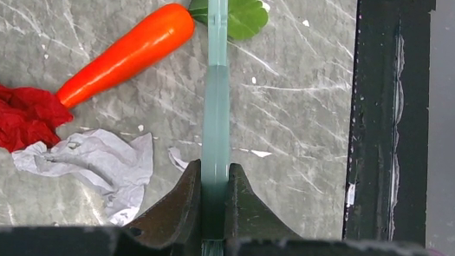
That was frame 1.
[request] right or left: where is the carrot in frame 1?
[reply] Left.
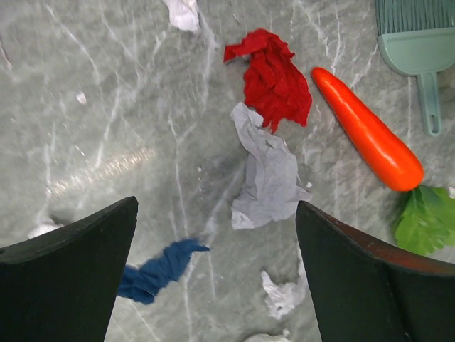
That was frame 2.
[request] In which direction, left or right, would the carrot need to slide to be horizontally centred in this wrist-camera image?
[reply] Left.
